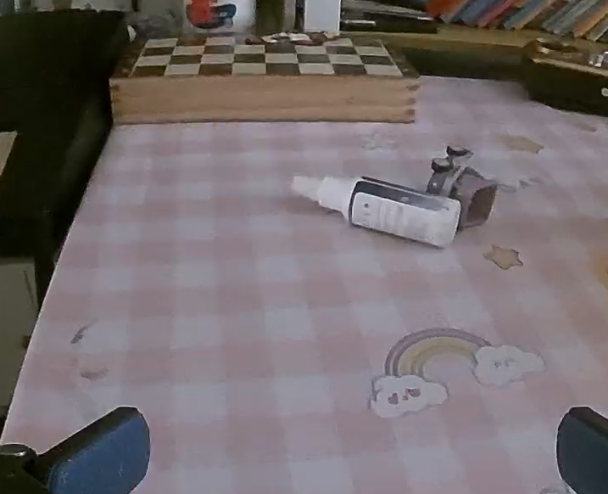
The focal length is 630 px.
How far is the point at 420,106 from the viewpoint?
636mm

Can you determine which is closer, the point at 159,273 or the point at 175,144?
the point at 159,273

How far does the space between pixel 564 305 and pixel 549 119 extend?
324 mm

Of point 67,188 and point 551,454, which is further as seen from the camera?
point 67,188

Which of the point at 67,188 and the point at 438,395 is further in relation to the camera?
the point at 67,188

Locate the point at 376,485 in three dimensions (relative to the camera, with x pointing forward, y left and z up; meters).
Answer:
(0.268, -0.032, -0.106)

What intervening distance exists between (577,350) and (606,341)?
0.023m

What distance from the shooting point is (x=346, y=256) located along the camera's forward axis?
0.412 m

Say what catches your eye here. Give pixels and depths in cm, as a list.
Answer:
- white bottle (387, 209): 41.5 cm
- pink checked tablecloth (248, 310): 36.5 cm

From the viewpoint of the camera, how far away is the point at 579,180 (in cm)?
52.1

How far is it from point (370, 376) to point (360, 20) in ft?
1.695

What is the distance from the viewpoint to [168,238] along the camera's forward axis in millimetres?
423

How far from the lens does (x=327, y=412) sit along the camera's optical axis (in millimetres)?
303

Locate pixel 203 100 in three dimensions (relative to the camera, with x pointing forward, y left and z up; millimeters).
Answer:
(566, 93, 133)

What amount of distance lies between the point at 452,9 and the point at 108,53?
434 mm

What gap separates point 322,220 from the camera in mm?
446

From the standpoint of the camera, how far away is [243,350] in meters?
0.338

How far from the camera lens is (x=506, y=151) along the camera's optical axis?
1.829ft
